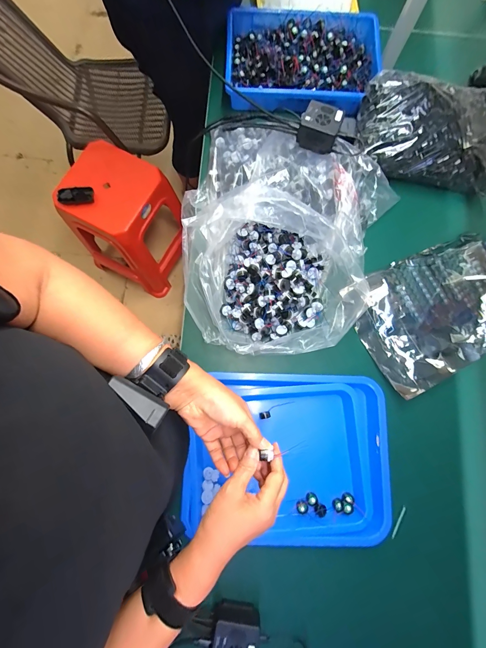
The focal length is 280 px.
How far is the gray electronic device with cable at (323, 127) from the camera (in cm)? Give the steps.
Endpoints: (327, 104), (310, 150)
Physical size ≈ 10.0 cm
Apparent size = √((327 - 310)² + (150 - 104)²) = 49 px
Distance = focal length × physical size / apparent size = 280 × 10.0 / 49 = 57.1 cm
